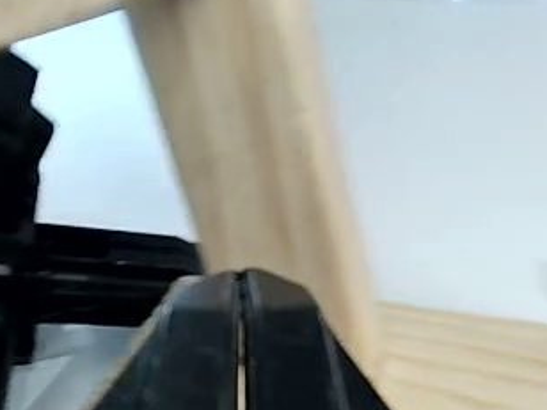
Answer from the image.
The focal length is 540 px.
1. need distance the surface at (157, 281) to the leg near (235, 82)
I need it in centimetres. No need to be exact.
8
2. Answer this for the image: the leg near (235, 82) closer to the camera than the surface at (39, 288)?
Yes.
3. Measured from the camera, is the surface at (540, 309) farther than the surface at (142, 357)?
Yes.
